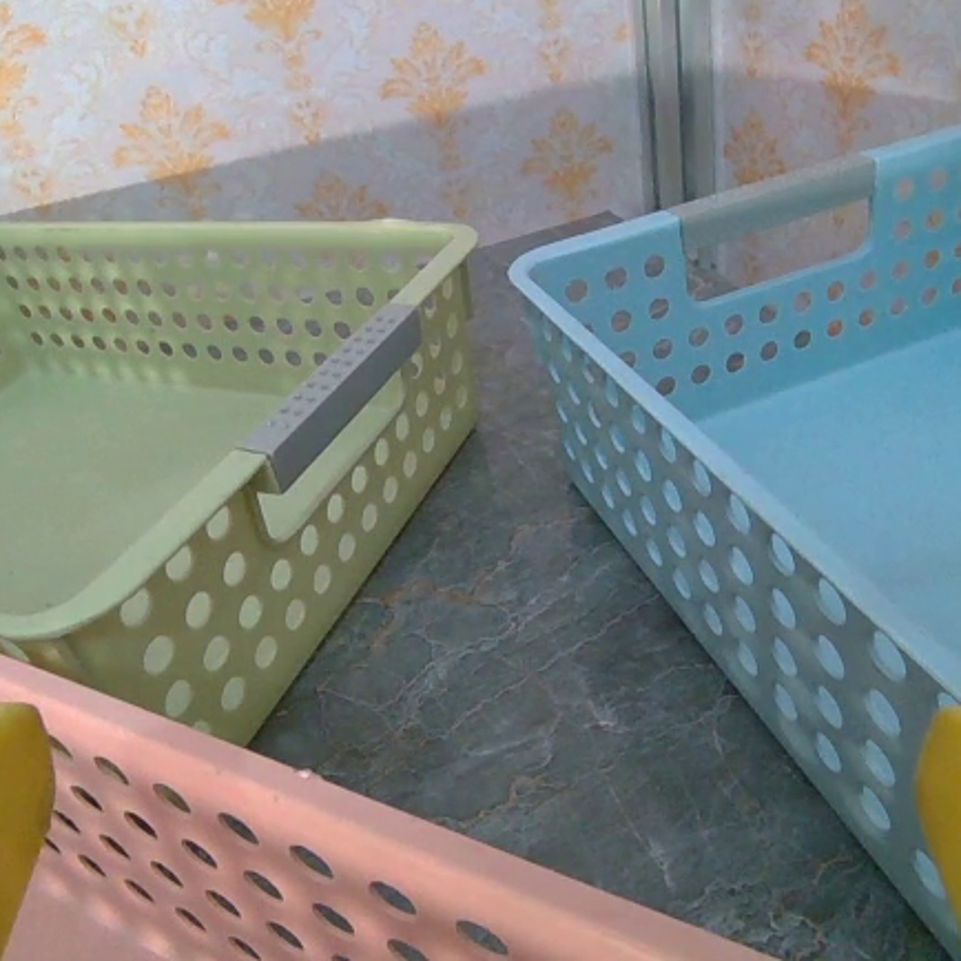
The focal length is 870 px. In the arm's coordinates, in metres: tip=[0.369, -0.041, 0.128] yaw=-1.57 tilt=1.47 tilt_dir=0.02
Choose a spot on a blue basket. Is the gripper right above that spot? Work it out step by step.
Blue basket: at (889, 468)
Spot straight below the gripper: (528, 898)
Offset right in the image ≈ 0.119 m
Offset up in the image ≈ 0.178 m
Image right, in the arm's axes = (cos(yaw), sin(yaw)) = (cos(-1.57), sin(-1.57)) = (0.001, -1.000)
Image up, in the arm's axes = (-sin(yaw), cos(yaw)) = (1.000, 0.001)
Move = offset right × image right + offset up × image up = 0.119 × (0.001, -1.000) + 0.178 × (1.000, 0.001) = (0.178, -0.119) m
New position = tip + move = (0.369, -0.041) + (0.178, -0.119) = (0.547, -0.160) m
Length of the move = √(0.178² + (-0.119)²) = 0.214 m
Lined up (within 0.02 m)? 0.214 ≥ 0.02, so no
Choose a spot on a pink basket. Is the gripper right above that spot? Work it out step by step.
Pink basket: at (191, 849)
Spot straight below the gripper: (528, 898)
Offset right in the image ≈ -0.064 m
Offset up in the image ≈ 0.030 m
Image right, in the arm's axes = (cos(yaw), sin(yaw)) = (cos(-1.57), sin(-1.57)) = (0.001, -1.000)
Image up, in the arm's axes = (-sin(yaw), cos(yaw)) = (1.000, 0.001)
Move = offset right × image right + offset up × image up = -0.064 × (0.001, -1.000) + 0.030 × (1.000, 0.001) = (0.030, 0.064) m
New position = tip + move = (0.369, -0.041) + (0.030, 0.064) = (0.399, 0.023) m
Length of the move = √(0.030² + 0.064²) = 0.071 m
Lined up (within 0.02 m)? 0.071 ≥ 0.02, so no
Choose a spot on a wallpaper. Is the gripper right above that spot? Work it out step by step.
Wallpaper: at (293, 58)
Spot straight below the gripper: (528, 898)
Offset right in the image ≈ -0.096 m
Offset up in the image ≈ 0.416 m
Image right, in the arm's axes = (cos(yaw), sin(yaw)) = (cos(-1.57), sin(-1.57)) = (0.001, -1.000)
Image up, in the arm's axes = (-sin(yaw), cos(yaw)) = (1.000, 0.001)
Move = offset right × image right + offset up × image up = -0.096 × (0.001, -1.000) + 0.416 × (1.000, 0.001) = (0.416, 0.096) m
New position = tip + move = (0.369, -0.041) + (0.416, 0.096) = (0.785, 0.055) m
Length of the move = √(0.416² + 0.096²) = 0.427 m
Lined up (within 0.02 m)? 0.427 ≥ 0.02, so no
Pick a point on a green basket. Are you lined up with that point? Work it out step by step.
Green basket: at (127, 457)
Spot straight below the gripper: (528, 898)
Offset right in the image ≈ -0.176 m
Offset up in the image ≈ 0.250 m
Image right, in the arm's axes = (cos(yaw), sin(yaw)) = (cos(-1.57), sin(-1.57)) = (0.001, -1.000)
Image up, in the arm's axes = (-sin(yaw), cos(yaw)) = (1.000, 0.001)
Move = offset right × image right + offset up × image up = -0.176 × (0.001, -1.000) + 0.250 × (1.000, 0.001) = (0.250, 0.176) m
New position = tip + move = (0.369, -0.041) + (0.250, 0.176) = (0.619, 0.135) m
Length of the move = √(0.250² + 0.176²) = 0.306 m
Lined up (within 0.02 m)? 0.306 ≥ 0.02, so no
